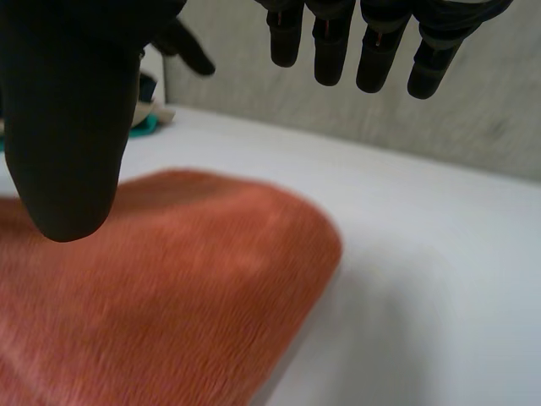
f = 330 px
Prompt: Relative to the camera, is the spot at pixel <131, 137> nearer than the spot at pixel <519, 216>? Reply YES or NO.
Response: NO.

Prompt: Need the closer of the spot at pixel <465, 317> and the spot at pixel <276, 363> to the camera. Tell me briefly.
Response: That's the spot at pixel <276, 363>.

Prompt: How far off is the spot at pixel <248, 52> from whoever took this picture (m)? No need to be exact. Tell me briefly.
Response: Roughly 0.74 m from the viewpoint.

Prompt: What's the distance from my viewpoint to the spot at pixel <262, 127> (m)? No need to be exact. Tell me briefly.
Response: About 0.73 m.

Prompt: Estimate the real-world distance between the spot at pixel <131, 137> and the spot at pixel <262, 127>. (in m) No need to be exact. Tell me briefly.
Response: 0.28 m

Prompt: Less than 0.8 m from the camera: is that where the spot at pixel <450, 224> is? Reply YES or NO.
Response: YES.

